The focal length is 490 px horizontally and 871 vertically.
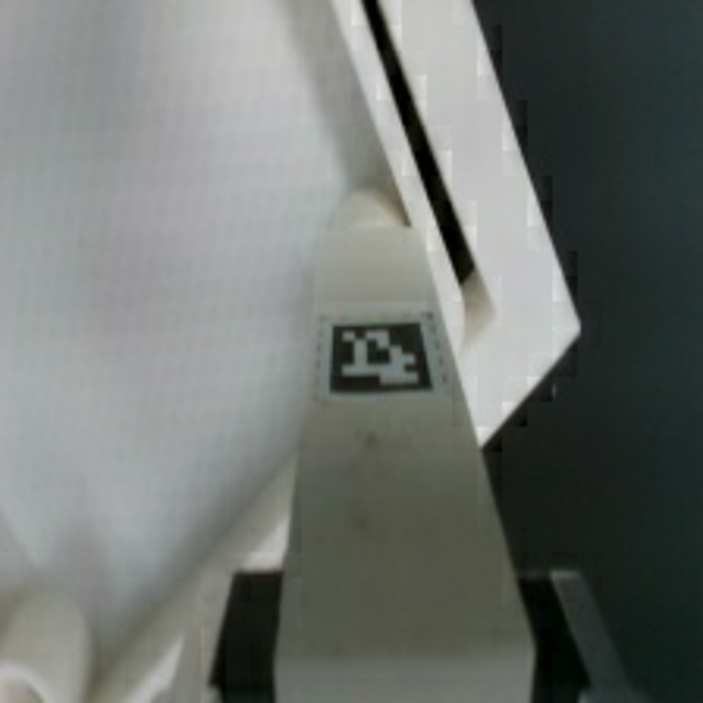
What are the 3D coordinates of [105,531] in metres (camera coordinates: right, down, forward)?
(-0.101, 0.042, 0.201)

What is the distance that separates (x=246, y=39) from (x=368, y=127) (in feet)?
0.144

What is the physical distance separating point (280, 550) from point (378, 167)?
3.25 inches

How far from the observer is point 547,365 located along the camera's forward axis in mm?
161

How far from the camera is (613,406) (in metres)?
0.196

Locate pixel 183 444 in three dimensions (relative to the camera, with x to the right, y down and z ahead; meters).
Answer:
(-0.068, 0.022, 0.194)

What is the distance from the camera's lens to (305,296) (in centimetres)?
18.3

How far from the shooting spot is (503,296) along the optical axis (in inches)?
6.16

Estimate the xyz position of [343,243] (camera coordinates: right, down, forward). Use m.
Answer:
(-0.003, -0.015, 0.131)

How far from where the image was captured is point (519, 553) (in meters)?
0.209

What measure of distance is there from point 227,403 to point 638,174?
0.158m

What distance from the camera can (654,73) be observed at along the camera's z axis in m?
0.171

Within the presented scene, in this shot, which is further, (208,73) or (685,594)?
(685,594)

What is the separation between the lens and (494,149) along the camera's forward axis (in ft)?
0.484

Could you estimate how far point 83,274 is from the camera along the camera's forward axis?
17.9 cm

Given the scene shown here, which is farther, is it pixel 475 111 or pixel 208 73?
pixel 208 73

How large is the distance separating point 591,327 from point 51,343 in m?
0.203

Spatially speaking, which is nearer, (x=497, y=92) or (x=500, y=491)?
(x=497, y=92)

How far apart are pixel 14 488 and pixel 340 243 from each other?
154 millimetres

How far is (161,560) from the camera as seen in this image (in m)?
0.204

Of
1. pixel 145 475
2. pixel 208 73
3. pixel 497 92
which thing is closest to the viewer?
pixel 497 92

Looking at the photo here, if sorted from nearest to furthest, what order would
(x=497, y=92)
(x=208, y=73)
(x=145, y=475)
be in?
(x=497, y=92)
(x=208, y=73)
(x=145, y=475)

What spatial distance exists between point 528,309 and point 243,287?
100 millimetres
